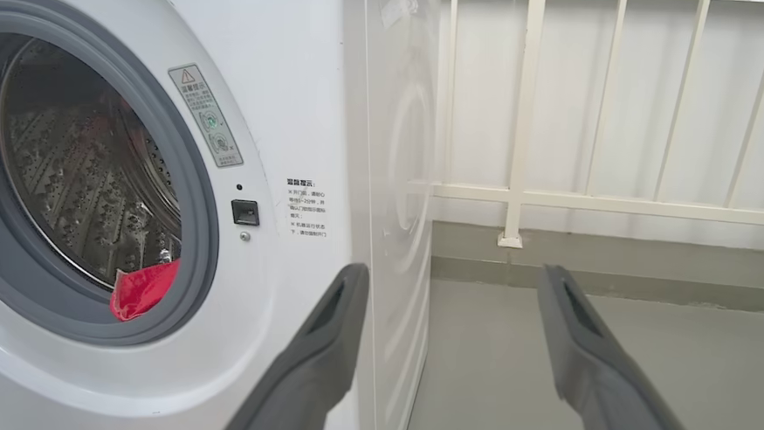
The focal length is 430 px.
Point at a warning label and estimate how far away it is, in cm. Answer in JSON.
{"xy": [185, 74], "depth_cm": 32.6}
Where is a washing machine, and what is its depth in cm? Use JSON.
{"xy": [158, 48], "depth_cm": 32.1}
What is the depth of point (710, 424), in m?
0.710
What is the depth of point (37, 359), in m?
0.461
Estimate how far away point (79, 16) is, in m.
0.320
